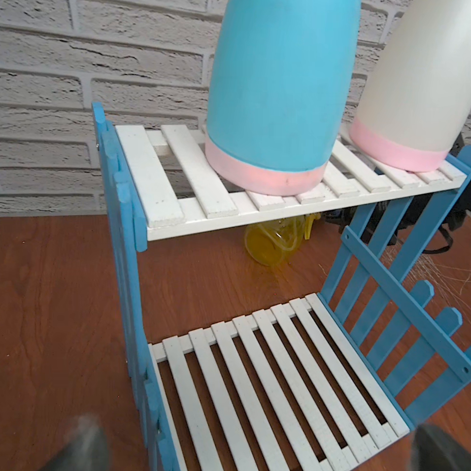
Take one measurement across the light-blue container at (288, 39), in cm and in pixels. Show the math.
True size ≈ 7.2 cm
Edges: (215, 55), (350, 80)
Apparent size = √((350 - 215)² + (80 - 55)²) = 137 px
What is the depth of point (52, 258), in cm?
48.6
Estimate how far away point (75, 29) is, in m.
0.432
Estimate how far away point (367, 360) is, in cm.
45.0
